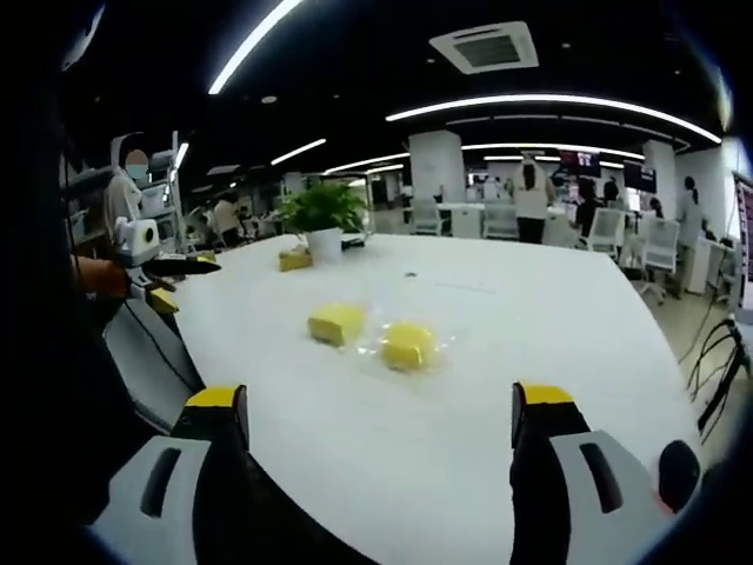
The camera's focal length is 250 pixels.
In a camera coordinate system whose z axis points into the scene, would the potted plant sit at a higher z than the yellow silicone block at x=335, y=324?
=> yes
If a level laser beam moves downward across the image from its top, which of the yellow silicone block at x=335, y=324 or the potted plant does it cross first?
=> the potted plant
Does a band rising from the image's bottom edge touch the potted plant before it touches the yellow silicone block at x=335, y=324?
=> no
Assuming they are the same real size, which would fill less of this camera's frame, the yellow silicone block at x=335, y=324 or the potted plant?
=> the potted plant
